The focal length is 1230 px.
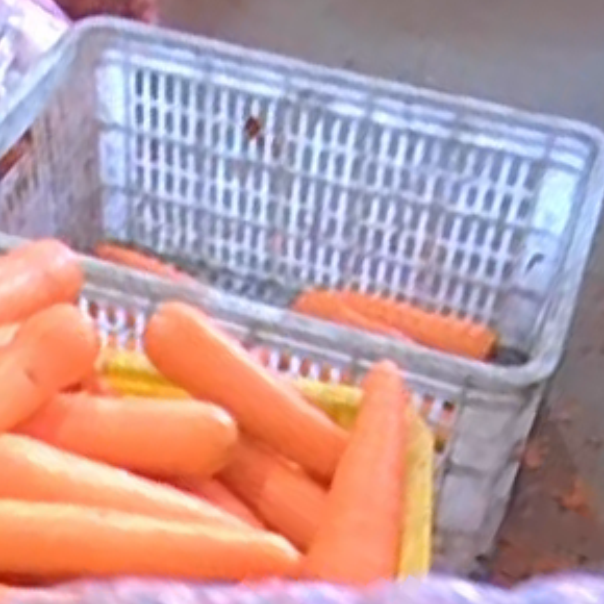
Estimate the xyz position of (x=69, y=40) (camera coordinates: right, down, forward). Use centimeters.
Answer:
(-24.7, -27.7, 131.8)

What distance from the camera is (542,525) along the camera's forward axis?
3.792 ft

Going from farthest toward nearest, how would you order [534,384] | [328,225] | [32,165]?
[328,225], [32,165], [534,384]

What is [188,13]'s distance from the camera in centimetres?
212.6

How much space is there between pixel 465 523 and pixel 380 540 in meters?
0.306

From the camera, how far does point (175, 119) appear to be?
1357mm

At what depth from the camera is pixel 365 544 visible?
72.4cm

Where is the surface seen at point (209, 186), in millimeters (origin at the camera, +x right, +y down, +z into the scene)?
(-104, -129, 1392)

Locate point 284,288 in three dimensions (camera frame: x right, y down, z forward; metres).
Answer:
(-0.021, -0.015, 1.433)

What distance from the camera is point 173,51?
1.312 m

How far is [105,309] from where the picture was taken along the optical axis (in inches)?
40.74

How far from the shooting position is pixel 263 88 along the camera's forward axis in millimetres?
1296

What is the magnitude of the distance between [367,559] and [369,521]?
2.3 cm

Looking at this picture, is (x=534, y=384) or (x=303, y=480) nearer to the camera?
(x=303, y=480)

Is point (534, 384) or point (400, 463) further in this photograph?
point (534, 384)

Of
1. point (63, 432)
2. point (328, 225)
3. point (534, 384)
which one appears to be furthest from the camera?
point (328, 225)

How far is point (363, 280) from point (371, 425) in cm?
60.8

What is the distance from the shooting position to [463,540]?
1041 mm

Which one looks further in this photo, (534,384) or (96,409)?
(534,384)

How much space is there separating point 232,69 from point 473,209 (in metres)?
0.288

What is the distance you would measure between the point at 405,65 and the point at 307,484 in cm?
159.2

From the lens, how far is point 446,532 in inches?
41.62

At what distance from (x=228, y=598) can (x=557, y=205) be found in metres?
0.991
